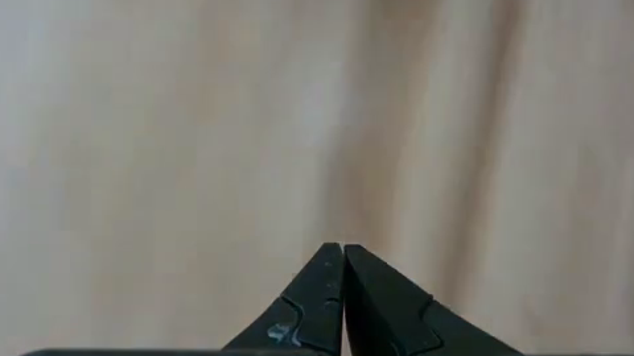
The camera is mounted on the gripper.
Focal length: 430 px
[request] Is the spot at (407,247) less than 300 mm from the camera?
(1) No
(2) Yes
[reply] 2
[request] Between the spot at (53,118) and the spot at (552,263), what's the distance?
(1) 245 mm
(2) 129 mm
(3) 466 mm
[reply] 1
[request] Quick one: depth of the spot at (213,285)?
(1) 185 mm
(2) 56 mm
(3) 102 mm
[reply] 1
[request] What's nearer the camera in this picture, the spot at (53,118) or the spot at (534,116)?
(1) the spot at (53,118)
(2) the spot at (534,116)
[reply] 1
